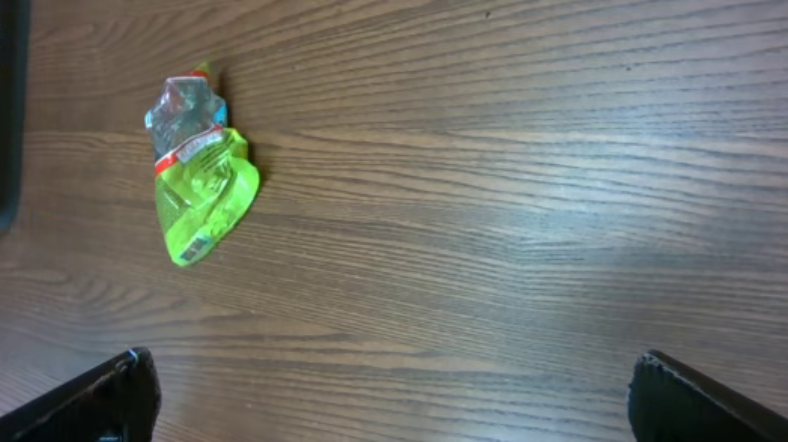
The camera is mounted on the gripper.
Q1. Is the target, the green packet at <206, 175>, left or right of where the fingers are? Reply in plain English.
A1. That's left.

Q2. From the tips of the fingers, how far forward along the approach axis is the green packet at <206, 175>? Measure in inches. No need to be exact. Reply in plain English.
A2. About 12 in.

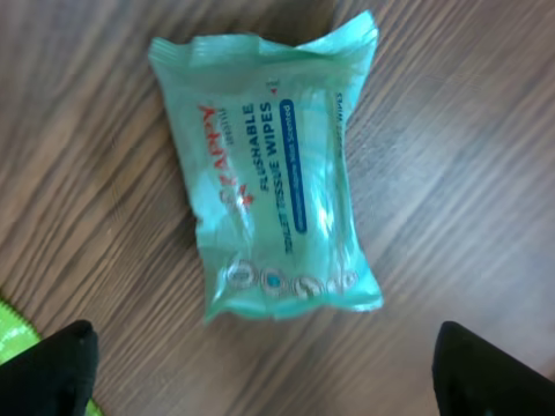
Q3. From the tips of the fingers, how far forward along the approach axis is the green packet at <263, 94>? Measure in inches. No need to be exact. Reply in plain English.
A3. About 2 in.

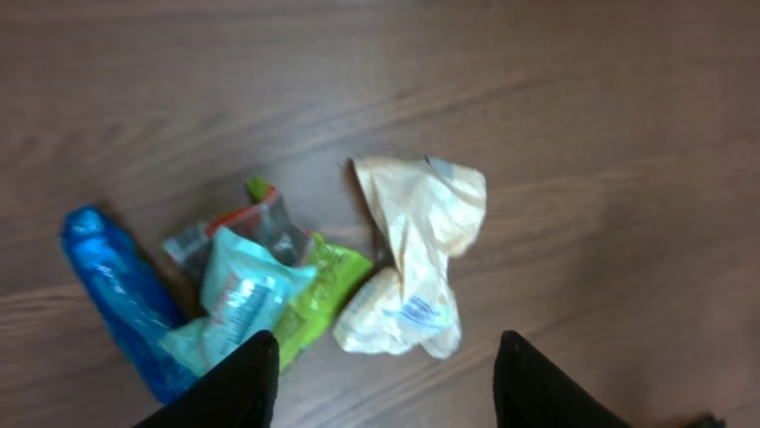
Q4. From the tips of the fingers, how far forward along the approach axis is the blue packet at <138, 309>? Measure in inches. No need to be exact. Reply in plain English.
A4. About 6 in.

